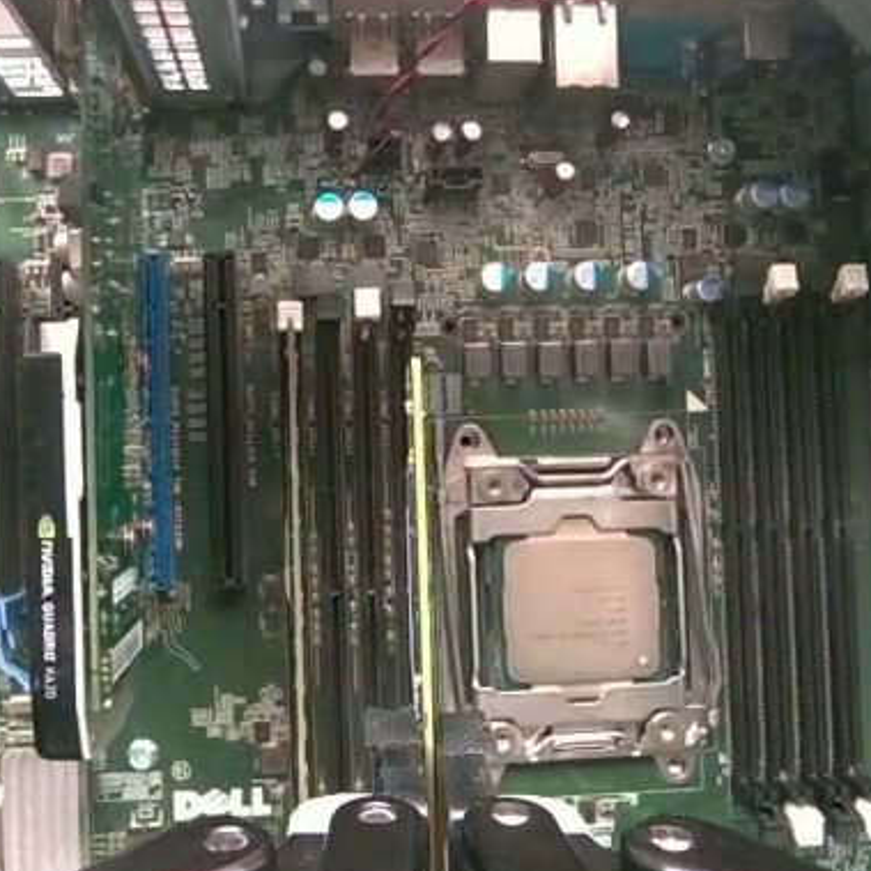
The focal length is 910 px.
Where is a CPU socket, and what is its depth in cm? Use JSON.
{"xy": [584, 642], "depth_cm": 25.0}
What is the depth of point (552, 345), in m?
0.25
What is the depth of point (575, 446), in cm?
25.8
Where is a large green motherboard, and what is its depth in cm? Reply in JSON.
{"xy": [247, 587], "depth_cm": 25.1}
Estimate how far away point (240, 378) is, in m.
0.25
